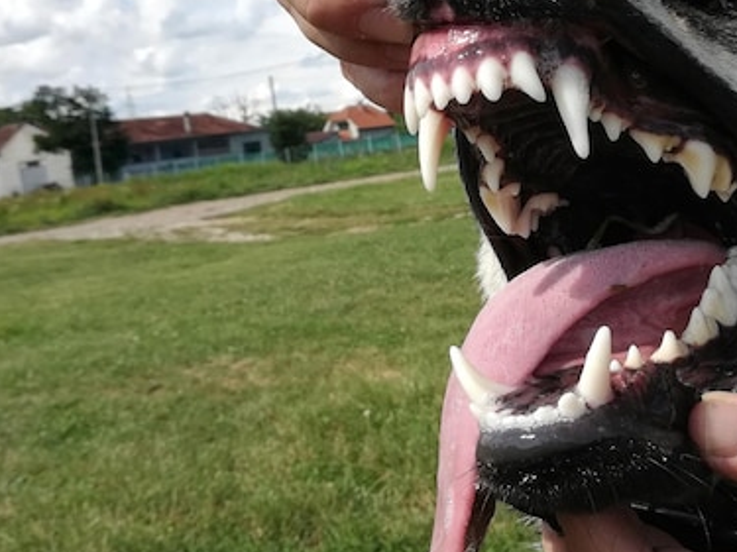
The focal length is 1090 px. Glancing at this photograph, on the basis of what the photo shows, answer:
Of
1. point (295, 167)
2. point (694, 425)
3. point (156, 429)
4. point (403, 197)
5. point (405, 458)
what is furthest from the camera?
point (295, 167)

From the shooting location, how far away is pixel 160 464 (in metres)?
6.62

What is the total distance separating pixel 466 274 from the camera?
12468 millimetres

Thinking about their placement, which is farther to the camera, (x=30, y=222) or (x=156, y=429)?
(x=30, y=222)

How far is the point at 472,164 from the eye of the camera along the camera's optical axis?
2078 millimetres

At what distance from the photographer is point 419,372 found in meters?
7.96

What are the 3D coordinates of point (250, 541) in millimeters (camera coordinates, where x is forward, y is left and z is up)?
(5170, 543, -1229)

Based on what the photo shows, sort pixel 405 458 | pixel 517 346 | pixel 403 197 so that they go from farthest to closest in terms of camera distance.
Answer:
pixel 403 197, pixel 405 458, pixel 517 346

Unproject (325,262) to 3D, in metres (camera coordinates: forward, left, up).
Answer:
(16.12, 0.63, 0.21)

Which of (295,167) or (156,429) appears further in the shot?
(295,167)

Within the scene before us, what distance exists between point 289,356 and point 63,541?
13.1 ft

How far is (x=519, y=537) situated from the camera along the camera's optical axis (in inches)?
193

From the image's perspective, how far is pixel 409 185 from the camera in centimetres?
3307

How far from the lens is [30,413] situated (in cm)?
859

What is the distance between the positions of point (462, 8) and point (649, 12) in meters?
0.31

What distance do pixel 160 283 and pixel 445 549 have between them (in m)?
14.9

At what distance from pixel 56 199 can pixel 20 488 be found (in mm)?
34010

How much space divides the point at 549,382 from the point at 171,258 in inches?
779

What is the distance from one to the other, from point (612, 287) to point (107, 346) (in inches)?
379

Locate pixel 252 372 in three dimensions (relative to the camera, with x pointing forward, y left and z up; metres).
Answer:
(9.04, 0.95, -0.78)

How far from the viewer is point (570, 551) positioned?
6.01 feet

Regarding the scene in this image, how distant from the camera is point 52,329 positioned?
42.2 ft

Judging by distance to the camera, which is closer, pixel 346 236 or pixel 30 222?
pixel 346 236
